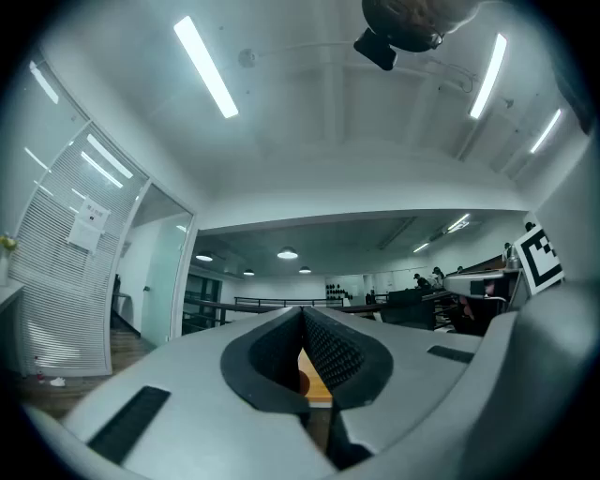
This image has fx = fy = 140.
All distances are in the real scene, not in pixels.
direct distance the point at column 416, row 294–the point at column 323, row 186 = 1.91m
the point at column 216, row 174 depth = 2.69m
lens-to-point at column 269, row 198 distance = 2.25m
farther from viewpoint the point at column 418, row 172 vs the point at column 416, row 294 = the point at column 418, row 172
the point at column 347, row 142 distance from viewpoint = 2.50m
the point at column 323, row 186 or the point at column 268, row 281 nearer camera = the point at column 323, row 186
